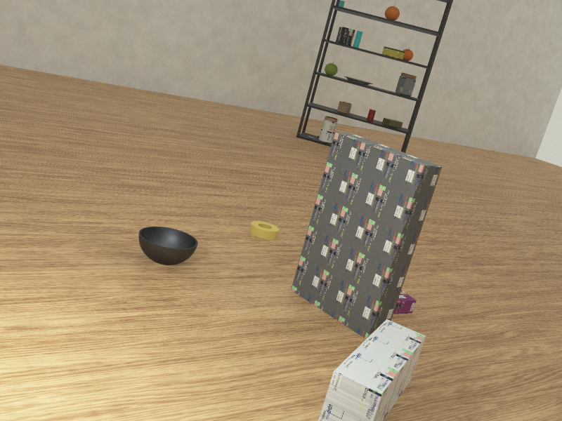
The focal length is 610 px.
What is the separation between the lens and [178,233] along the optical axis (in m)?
1.164

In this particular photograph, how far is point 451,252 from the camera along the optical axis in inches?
66.27

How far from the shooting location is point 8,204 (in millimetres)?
1194

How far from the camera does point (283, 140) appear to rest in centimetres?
282.2

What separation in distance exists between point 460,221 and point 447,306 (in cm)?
89.9

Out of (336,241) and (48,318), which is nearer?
(48,318)

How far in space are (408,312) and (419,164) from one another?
35.4cm

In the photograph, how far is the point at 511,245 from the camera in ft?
6.391

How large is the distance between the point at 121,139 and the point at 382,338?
1.369 m

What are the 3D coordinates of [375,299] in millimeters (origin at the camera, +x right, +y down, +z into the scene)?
(155, 147, 1006)

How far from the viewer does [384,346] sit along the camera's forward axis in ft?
2.724

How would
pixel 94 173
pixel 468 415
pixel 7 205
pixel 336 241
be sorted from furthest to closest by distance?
1. pixel 94 173
2. pixel 7 205
3. pixel 336 241
4. pixel 468 415

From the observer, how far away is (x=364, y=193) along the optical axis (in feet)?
3.343

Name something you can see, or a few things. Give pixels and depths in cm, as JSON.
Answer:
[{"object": "box", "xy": [373, 375], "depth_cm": 74.6}, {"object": "bowl", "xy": [168, 241], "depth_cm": 116.3}]

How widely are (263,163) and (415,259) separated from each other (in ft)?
2.704

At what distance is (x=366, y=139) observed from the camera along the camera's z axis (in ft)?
3.485

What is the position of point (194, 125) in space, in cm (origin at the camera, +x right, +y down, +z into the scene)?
(-36.6, -36.3, 261.3)

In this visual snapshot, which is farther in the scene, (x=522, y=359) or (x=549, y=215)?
(x=549, y=215)
